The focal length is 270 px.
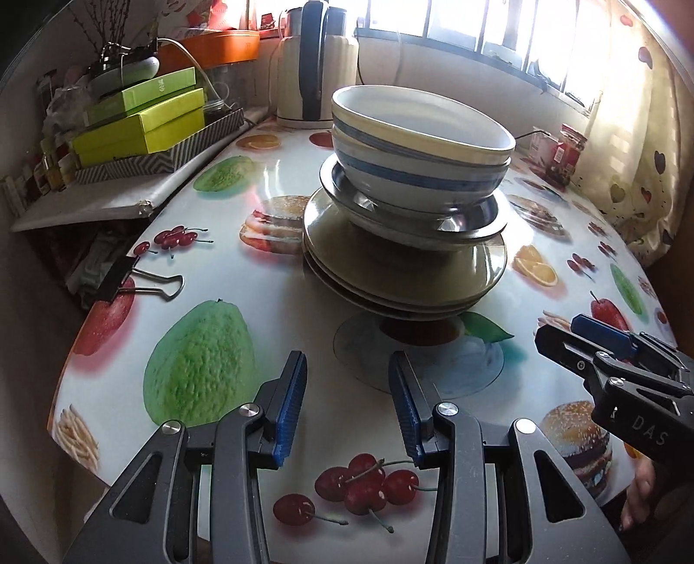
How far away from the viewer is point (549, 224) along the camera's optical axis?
0.271 m

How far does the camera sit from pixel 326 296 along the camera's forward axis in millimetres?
173

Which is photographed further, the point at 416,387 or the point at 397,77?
the point at 397,77

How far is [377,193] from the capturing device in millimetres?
131

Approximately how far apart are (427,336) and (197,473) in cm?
14.2

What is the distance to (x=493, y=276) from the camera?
0.492ft

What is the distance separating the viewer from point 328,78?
1.079 feet

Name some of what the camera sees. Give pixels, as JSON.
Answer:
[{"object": "polished metal dish", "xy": [467, 220]}]

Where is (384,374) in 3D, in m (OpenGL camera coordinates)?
(0.022, -0.046, -0.141)

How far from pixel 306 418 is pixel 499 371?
0.120 meters

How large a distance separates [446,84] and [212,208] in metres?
0.625

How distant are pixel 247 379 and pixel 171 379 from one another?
0.162ft

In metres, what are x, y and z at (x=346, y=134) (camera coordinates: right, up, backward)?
(0.001, 0.075, -0.112)

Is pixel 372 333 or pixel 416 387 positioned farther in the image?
pixel 372 333

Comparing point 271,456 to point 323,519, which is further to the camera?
point 323,519

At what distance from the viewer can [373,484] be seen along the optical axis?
102mm

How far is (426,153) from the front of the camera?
3.92 inches

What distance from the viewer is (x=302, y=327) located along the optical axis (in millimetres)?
157
